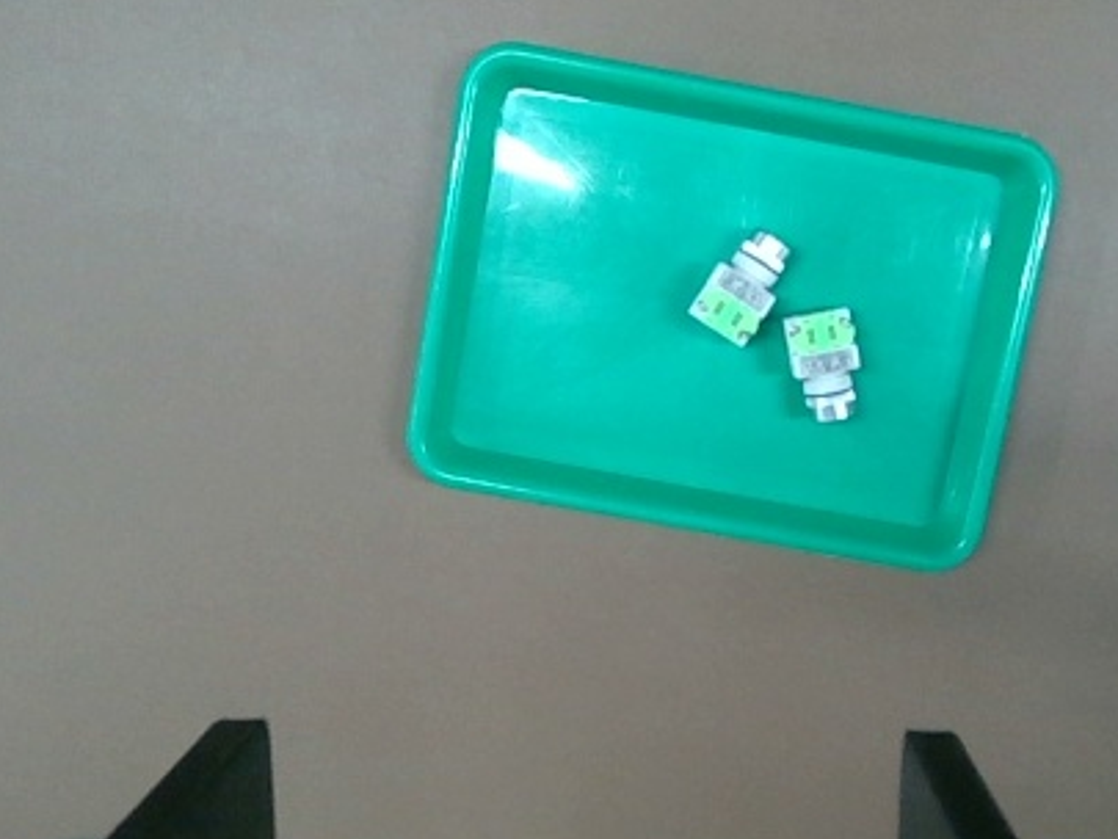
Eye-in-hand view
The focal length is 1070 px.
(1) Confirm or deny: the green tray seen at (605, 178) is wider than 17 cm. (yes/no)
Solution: yes
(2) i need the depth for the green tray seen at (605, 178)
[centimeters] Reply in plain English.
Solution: The green tray seen at (605, 178) appears at a camera distance of 61.9 cm.
